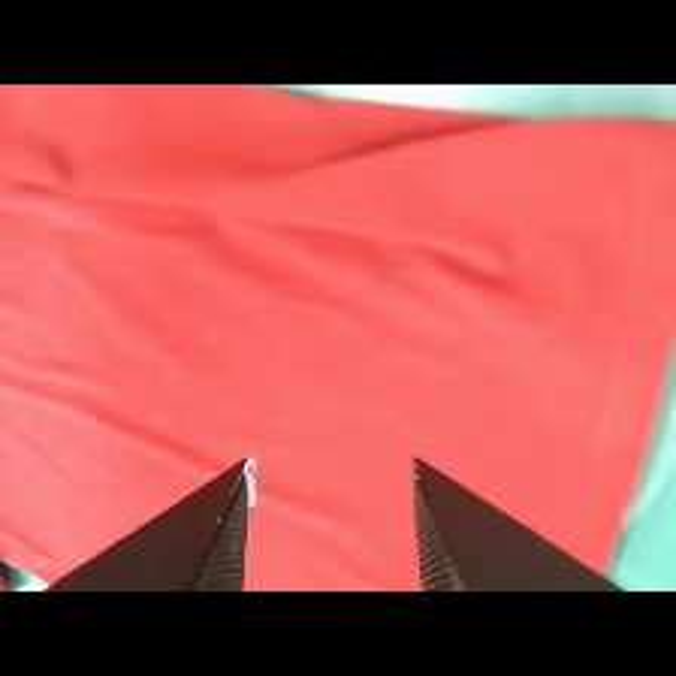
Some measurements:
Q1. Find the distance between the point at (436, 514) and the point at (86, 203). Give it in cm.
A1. 31.7 cm

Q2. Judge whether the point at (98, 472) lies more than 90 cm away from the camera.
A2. no

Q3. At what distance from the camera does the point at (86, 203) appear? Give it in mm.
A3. That's 397 mm.

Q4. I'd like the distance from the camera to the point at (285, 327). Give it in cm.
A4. Depth: 36.0 cm.

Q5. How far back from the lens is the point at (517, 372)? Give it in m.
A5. 0.312 m or so.

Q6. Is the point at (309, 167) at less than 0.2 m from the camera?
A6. no

